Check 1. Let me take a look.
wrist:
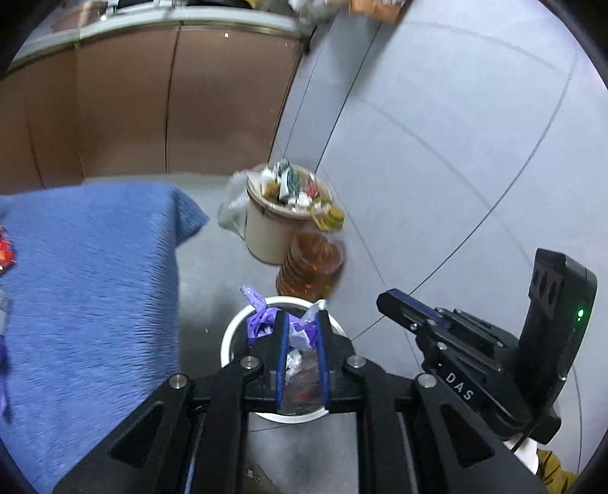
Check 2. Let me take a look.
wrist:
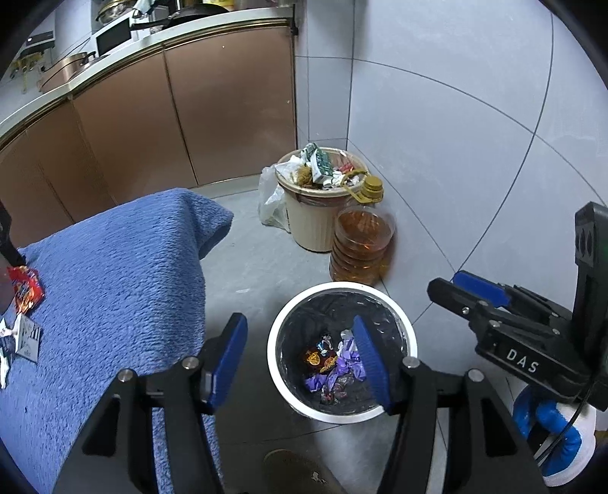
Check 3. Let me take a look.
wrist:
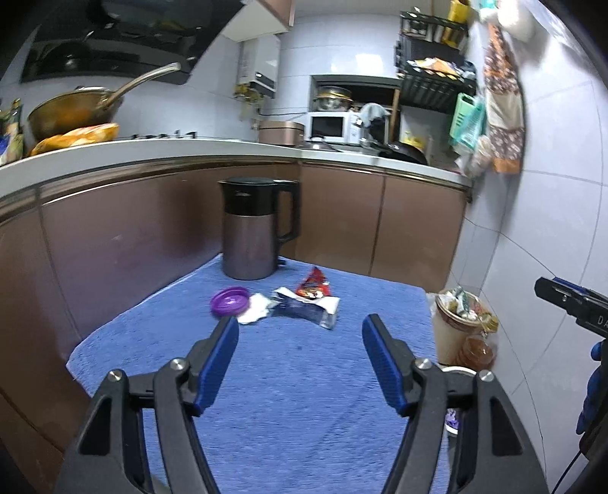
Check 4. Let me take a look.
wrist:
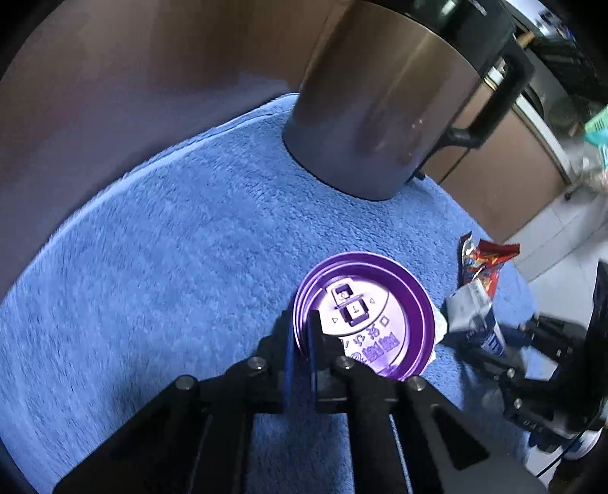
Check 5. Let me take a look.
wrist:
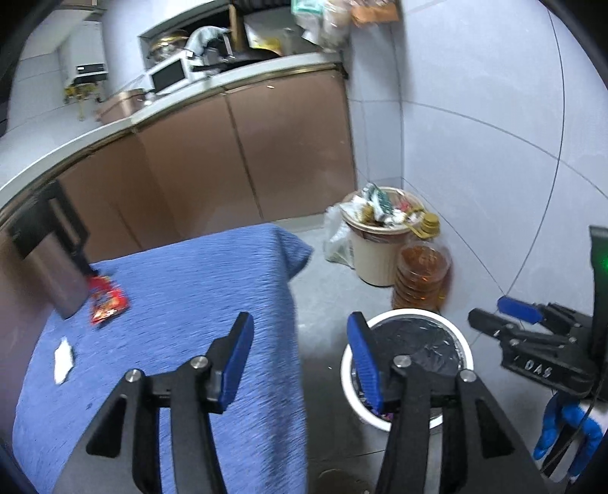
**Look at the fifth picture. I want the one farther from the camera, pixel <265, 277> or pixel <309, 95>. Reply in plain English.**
Pixel <309, 95> lies farther out.

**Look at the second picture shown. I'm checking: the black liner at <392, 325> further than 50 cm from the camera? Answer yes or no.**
no

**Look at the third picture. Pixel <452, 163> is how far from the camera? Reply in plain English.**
I'd say 125.3 cm.

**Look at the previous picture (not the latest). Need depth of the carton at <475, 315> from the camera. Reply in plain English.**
It's roughly 13.2 cm from the lens.

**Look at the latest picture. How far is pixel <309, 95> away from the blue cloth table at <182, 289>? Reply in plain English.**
Roughly 80.7 cm in a straight line.

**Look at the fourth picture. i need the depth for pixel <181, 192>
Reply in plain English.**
That's 14.7 cm.

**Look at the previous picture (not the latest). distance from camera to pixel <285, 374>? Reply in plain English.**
That's 7.6 cm.

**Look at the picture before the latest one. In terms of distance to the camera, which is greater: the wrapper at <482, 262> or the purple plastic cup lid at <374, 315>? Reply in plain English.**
That's the wrapper.

